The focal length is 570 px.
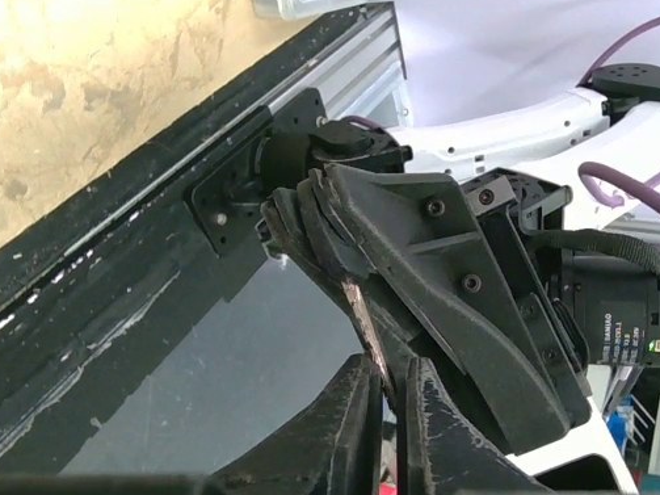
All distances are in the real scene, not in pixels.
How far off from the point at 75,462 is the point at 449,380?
1.147 ft

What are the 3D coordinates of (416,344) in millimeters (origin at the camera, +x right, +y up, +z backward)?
(27, -30, -170)

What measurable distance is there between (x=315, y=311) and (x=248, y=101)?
24.7 cm

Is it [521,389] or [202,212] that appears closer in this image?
[521,389]

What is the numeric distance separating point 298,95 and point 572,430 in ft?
1.51

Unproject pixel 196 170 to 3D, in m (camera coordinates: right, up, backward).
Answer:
(-0.107, 0.063, -0.490)

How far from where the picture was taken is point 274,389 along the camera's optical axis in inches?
24.27

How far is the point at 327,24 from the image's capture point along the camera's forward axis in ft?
2.03

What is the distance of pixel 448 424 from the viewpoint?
0.292ft

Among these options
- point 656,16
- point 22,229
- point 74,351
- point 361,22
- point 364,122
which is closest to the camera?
point 22,229

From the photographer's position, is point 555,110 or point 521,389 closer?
point 521,389

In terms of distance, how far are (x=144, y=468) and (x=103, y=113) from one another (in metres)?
0.28

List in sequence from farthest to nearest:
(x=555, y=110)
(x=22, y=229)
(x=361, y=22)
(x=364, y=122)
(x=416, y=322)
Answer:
1. (x=361, y=22)
2. (x=364, y=122)
3. (x=555, y=110)
4. (x=22, y=229)
5. (x=416, y=322)

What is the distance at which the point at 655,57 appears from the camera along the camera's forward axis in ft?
1.87

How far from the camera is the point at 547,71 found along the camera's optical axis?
0.65m

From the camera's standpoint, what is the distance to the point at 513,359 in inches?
6.82

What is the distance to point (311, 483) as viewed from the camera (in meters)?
0.07

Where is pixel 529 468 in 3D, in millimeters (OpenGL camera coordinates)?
(76, -85, -204)

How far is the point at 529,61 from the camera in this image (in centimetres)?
64.9

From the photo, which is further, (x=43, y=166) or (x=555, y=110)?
(x=555, y=110)

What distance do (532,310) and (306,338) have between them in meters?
0.47

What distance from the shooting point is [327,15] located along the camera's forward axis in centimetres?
61.8

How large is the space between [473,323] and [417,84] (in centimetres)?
64.3
